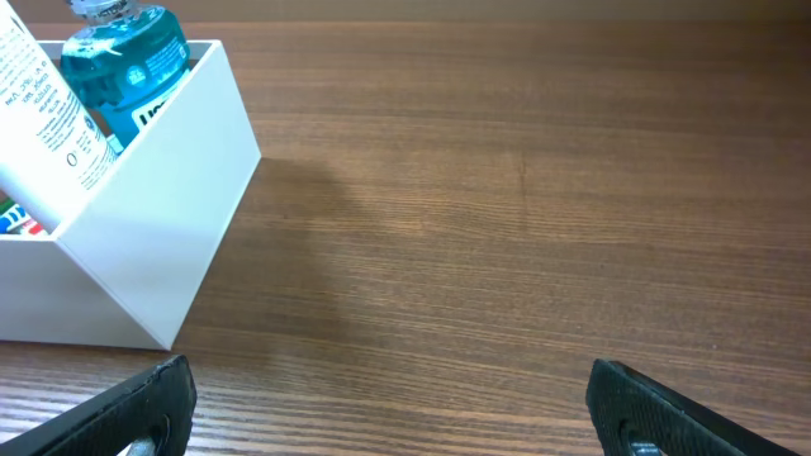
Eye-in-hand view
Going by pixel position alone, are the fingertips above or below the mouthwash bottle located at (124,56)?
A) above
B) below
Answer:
B
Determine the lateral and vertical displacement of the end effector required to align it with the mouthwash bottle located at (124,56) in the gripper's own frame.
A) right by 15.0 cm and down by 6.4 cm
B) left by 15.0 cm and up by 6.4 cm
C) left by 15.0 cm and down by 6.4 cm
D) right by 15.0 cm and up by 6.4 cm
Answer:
B
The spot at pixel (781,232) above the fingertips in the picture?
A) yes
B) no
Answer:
A
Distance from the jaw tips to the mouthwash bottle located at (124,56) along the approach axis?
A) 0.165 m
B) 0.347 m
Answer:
A
